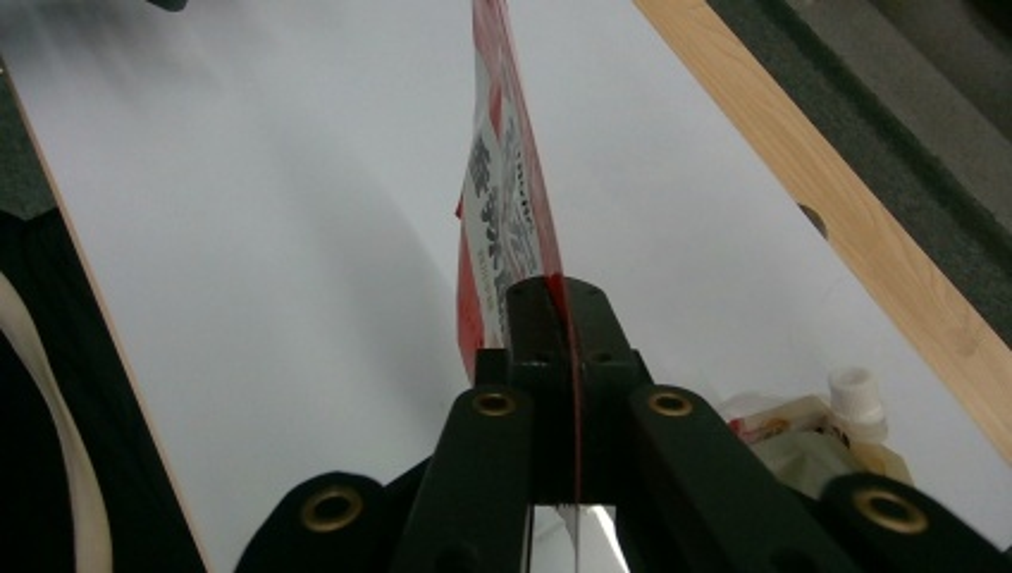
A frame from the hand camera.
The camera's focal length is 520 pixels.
(1) Looking at the front of a transparency of this image, is the red packet at <507, 232> on the right or left of the white cap at <855, 402>?
Solution: Left
(2) Which side of the white cap at <855, 402>, right or left, should a spoon go if it must sit between the white cap at <855, 402> and the red packet at <507, 232> in the picture?
Solution: Left
